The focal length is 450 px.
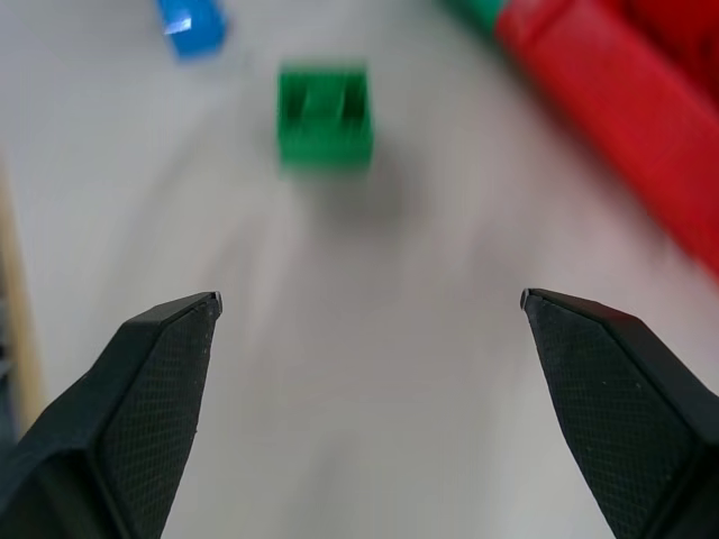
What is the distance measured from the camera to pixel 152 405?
0.219ft

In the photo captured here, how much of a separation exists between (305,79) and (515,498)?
142 millimetres

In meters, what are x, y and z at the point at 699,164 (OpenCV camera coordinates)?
(0.104, -0.031, 0.133)

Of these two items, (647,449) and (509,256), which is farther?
(509,256)

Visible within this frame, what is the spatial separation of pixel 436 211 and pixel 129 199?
4.30 inches

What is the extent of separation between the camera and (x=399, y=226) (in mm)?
158

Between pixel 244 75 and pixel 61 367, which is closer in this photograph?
pixel 61 367

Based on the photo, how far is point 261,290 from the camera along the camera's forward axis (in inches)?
5.71

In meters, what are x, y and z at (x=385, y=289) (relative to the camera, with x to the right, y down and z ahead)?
(0.011, 0.007, 0.147)

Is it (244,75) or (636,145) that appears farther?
(244,75)

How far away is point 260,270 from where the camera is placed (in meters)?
0.149

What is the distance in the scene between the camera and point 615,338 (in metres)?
0.072

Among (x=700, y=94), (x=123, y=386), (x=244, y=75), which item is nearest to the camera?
(x=123, y=386)

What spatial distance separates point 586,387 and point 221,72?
0.584ft

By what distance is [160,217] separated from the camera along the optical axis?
0.509 feet

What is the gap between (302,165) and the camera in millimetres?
164

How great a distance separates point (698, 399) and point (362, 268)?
0.334 feet

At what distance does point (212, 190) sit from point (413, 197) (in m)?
0.073

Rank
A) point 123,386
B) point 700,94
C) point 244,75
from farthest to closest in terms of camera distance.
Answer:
point 244,75
point 700,94
point 123,386

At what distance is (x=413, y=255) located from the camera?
0.501 ft

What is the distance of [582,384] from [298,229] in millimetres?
103

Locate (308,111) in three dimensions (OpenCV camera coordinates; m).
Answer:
(-0.016, -0.054, 0.156)

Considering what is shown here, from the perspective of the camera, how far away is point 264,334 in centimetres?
13.7
